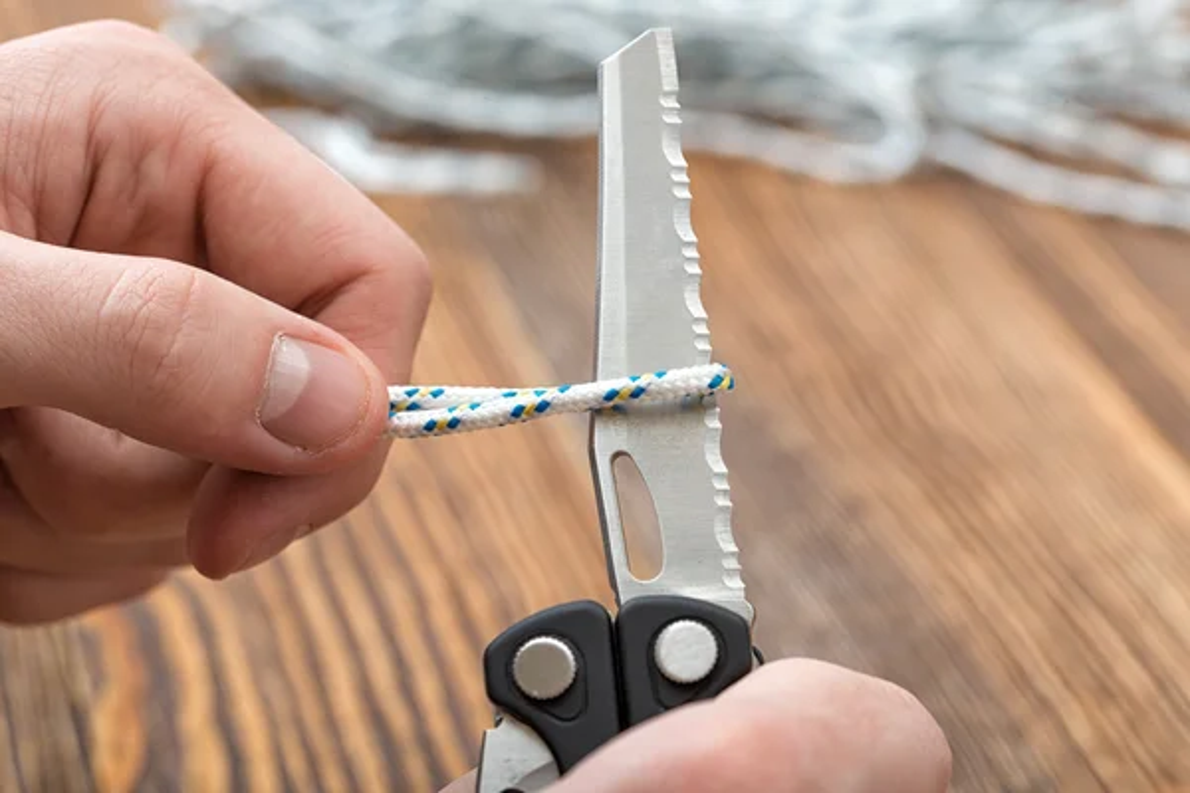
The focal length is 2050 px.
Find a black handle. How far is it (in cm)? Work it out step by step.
Pixel: (611, 669)
Edge pixels: (488, 698), (750, 635)
Apparent size = √((750 − 488)² + (698 − 635)²) = 269 px
Real size ≈ 3.4 cm
Depth = focal length × real size / apparent size = 2050 × 3.4 / 269 = 25.9 cm
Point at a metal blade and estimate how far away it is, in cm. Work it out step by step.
Pixel: (655, 336)
Edge pixels: (627, 46), (679, 593)
Apparent size = √((679 − 627)² + (593 − 46)²) = 549 px
Real size ≈ 7.4 cm
Depth = focal length × real size / apparent size = 2050 × 7.4 / 549 = 27.6 cm
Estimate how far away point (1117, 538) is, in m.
0.35
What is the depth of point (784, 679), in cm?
24.9
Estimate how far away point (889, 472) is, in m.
0.37
